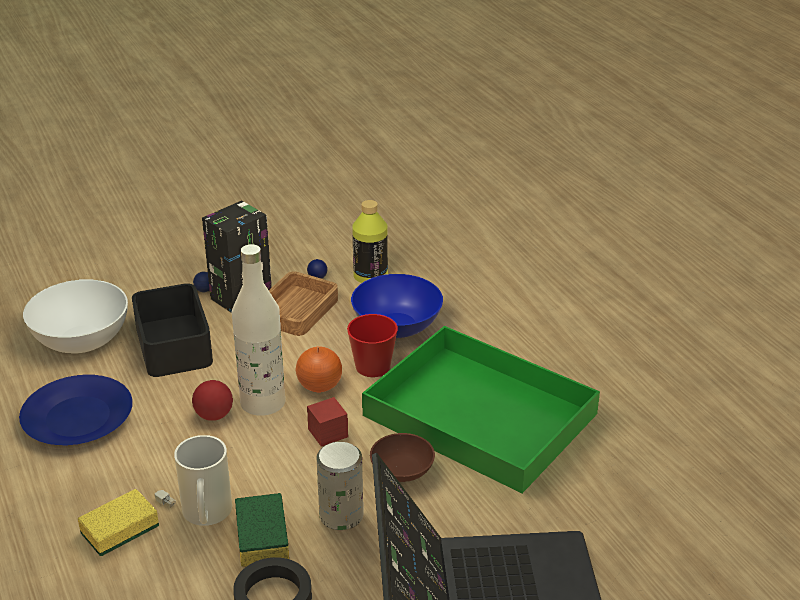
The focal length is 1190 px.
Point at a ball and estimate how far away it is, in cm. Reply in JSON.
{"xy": [212, 400], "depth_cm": 192.9}
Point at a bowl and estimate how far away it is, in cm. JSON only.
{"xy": [405, 455], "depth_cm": 189.3}
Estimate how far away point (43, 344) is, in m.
2.090
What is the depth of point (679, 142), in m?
2.808
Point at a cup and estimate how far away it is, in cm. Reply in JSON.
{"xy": [372, 343], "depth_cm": 201.0}
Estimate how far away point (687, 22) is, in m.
3.437
